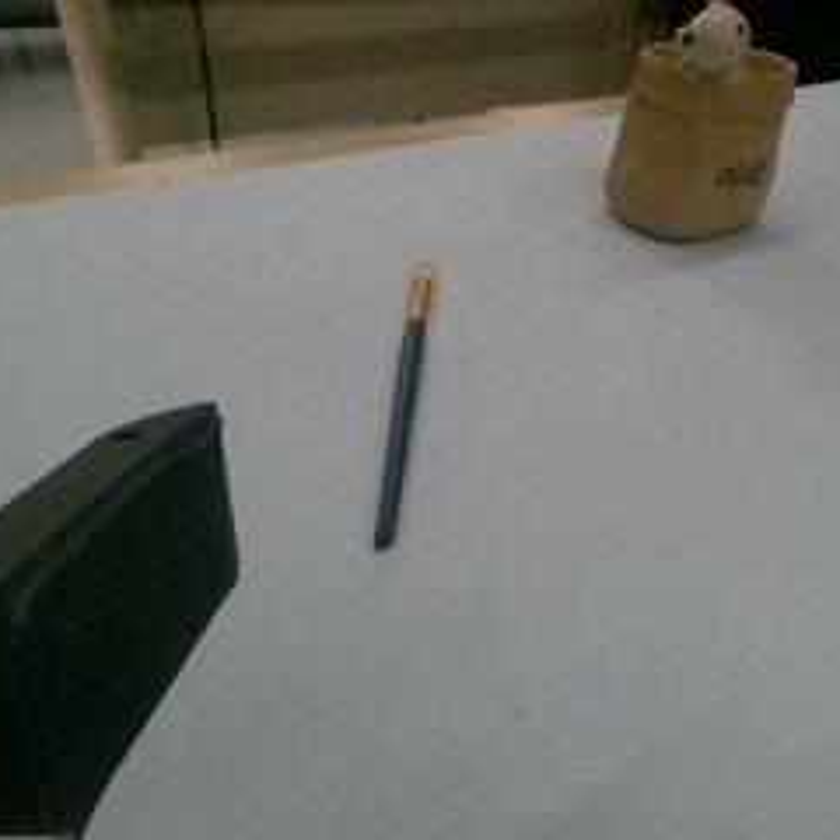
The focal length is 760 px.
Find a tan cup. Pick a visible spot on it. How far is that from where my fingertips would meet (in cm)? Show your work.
Where the fingertips would meet: at (596, 434), depth ~ 11.2 cm
Tan cup: at (691, 173), depth ~ 34.7 cm
Forward = object depth - fingertip depth = 34.7 - 11.2 = 23.5 cm
Right of the fingertips ~ 6.5 cm
Down from the fingertips ~ -11.5 cm
Distance = sqrt(forward**2 + right**2 + down**2) = sqrt(23.5**2 + 6.5**2 + (-11.5)**2) = 27.0 cm
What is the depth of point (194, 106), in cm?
144.0
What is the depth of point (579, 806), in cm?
15.1
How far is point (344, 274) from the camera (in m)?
0.321
